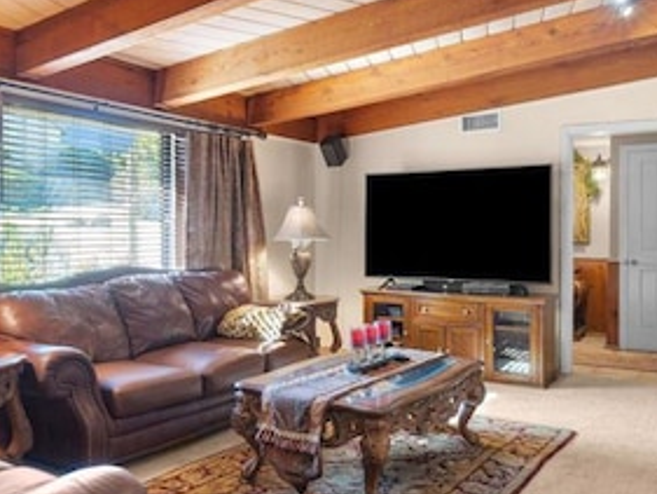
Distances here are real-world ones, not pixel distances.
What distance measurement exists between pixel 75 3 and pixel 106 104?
967 mm

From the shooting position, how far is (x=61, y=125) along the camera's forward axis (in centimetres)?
404

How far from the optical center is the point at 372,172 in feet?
19.6

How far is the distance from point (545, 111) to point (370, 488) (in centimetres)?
367

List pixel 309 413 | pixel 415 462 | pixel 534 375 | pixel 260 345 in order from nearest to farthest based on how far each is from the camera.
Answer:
pixel 309 413
pixel 415 462
pixel 260 345
pixel 534 375

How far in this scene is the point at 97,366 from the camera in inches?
136

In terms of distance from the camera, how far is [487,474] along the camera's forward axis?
10.0 ft

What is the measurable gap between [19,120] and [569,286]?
4176mm

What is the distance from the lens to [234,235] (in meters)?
5.11

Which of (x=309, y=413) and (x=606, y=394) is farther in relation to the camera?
(x=606, y=394)

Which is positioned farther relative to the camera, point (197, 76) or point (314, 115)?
point (314, 115)

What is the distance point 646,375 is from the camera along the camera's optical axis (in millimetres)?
5274

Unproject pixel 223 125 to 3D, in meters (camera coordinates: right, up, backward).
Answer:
(-0.82, 0.95, -5.01)

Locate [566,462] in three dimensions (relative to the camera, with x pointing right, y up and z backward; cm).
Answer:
(122, -110, -323)

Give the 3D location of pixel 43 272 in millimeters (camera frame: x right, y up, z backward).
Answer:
(-1748, -160, -3923)

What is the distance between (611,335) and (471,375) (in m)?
3.78

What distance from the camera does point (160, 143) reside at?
4702mm

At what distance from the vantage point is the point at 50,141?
3.96 meters

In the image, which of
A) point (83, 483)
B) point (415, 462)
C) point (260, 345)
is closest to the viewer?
point (83, 483)

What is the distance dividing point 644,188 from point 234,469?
4975 millimetres

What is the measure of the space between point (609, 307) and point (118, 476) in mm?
5923

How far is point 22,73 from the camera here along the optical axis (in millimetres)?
3636
